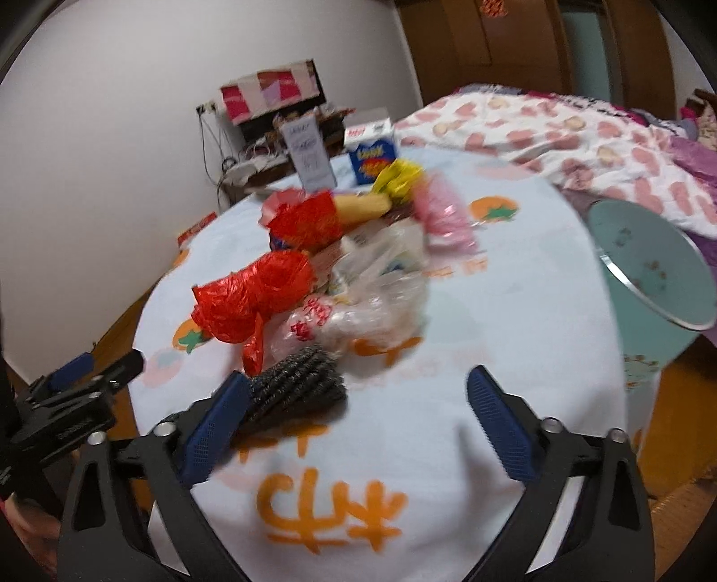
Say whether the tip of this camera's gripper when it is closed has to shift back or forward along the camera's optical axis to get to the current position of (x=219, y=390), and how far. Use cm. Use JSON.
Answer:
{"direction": "back", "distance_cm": 4.1}

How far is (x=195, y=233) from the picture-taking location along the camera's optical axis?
64.90 inches

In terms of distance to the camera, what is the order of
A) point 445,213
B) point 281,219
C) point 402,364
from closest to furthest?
point 402,364
point 281,219
point 445,213

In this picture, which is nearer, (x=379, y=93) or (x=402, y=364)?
(x=402, y=364)

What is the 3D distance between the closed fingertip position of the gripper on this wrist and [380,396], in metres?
0.04

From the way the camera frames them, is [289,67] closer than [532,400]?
No

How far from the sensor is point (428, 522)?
95 millimetres

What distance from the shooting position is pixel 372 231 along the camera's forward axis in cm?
21.3

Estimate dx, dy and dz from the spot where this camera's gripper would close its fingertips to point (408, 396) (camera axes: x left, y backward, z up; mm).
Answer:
(-30, -20, -23)

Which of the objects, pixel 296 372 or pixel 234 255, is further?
pixel 234 255

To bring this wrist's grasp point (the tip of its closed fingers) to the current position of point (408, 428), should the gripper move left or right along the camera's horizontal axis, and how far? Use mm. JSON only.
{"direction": "right", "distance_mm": 28}

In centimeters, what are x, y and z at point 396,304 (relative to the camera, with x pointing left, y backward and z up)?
(-2.6, -16.8, -0.6)

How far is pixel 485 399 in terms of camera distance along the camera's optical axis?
91mm

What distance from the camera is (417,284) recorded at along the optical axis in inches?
6.75

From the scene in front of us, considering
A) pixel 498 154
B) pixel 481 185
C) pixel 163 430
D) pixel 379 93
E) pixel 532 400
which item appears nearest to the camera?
pixel 163 430

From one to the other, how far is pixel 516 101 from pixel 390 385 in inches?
51.12

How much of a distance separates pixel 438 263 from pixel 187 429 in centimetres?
21.6

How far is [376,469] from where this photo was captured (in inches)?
4.74

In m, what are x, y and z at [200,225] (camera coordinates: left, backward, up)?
(1.104, -1.718, 0.486)

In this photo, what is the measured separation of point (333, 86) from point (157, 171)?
1.94m

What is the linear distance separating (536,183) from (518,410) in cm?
31.8

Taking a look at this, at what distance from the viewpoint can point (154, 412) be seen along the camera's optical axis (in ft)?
0.61

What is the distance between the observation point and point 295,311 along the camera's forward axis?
177 mm

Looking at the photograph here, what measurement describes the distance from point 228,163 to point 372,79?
2134mm

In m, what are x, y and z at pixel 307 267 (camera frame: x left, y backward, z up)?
(0.033, -0.189, 0.018)

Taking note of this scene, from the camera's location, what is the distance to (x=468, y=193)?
0.30 m

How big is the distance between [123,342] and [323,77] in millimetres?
2983
